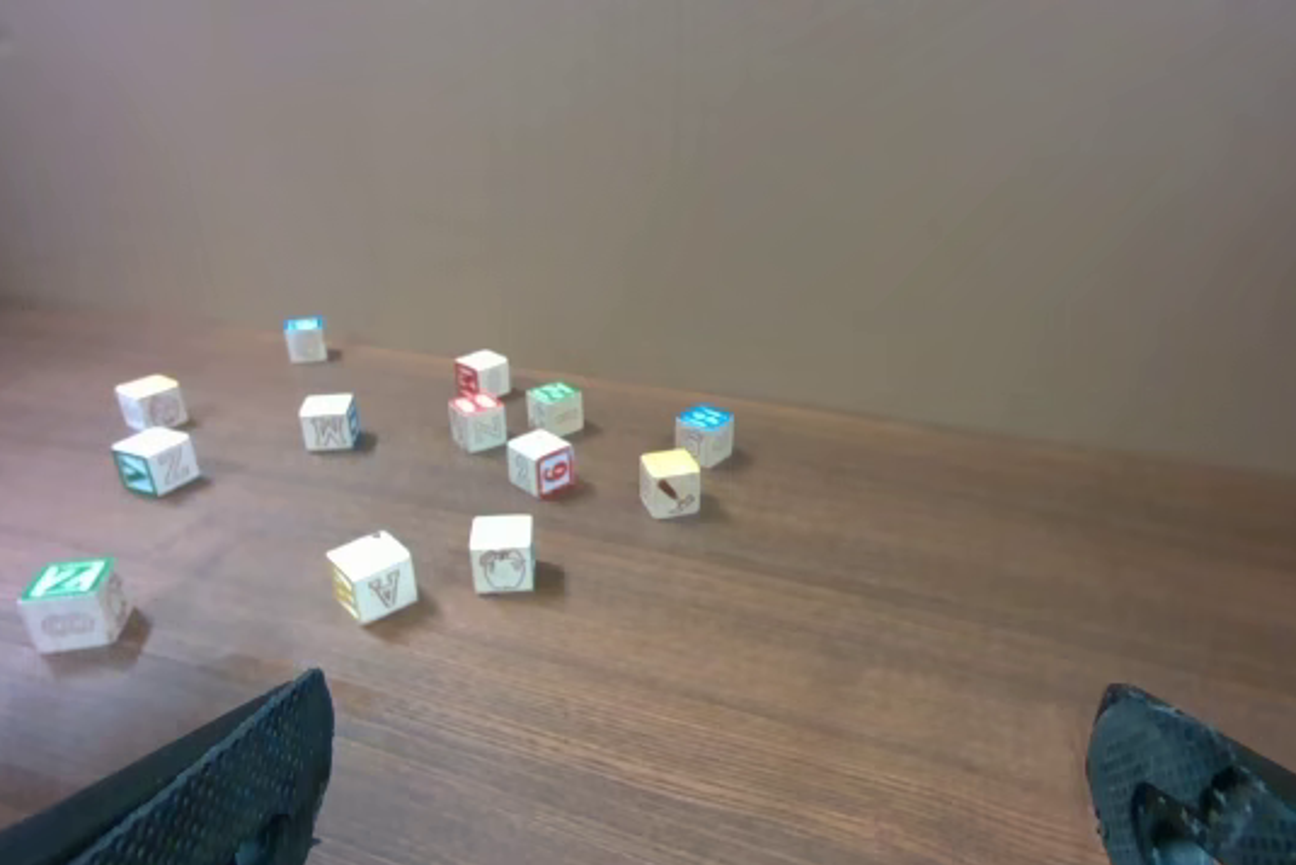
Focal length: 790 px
Is the x-value of the green-and-white cube located at 76,609 larger than that of the cream cube located at 371,560 in the image? -> no
Which side of the cream cube located at 371,560, right or left, should a spoon go if it must sit between the cream cube located at 371,560 and the green-and-white cube located at 76,609 in the picture? -> left
